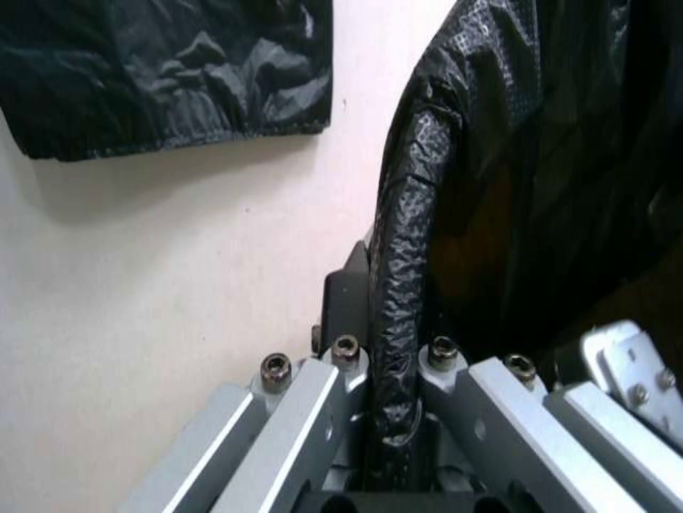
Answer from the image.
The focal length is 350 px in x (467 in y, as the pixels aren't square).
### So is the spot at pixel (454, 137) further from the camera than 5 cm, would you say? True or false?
true

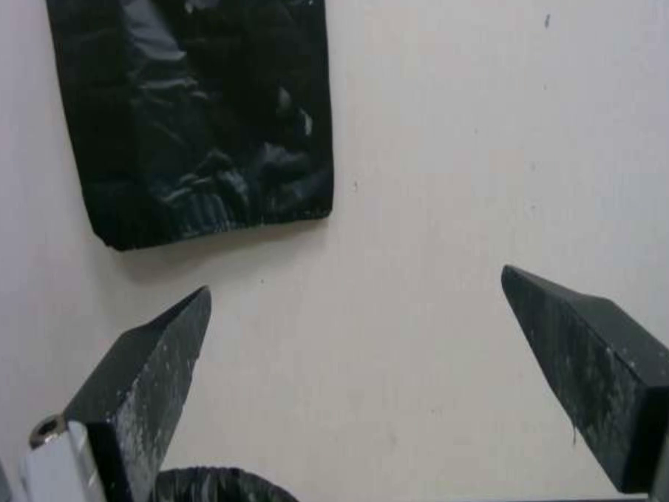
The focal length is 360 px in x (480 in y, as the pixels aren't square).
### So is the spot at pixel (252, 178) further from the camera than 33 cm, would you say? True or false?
true

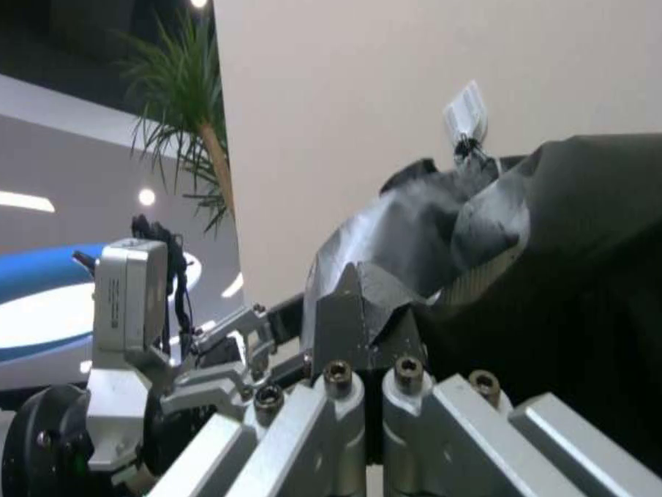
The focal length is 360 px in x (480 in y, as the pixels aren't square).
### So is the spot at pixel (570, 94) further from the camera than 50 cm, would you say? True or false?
false

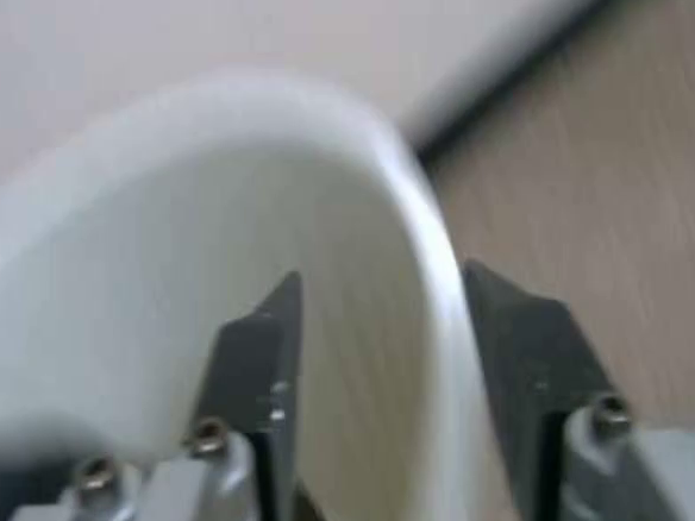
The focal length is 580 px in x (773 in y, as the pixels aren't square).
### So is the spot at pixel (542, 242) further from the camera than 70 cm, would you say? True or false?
false

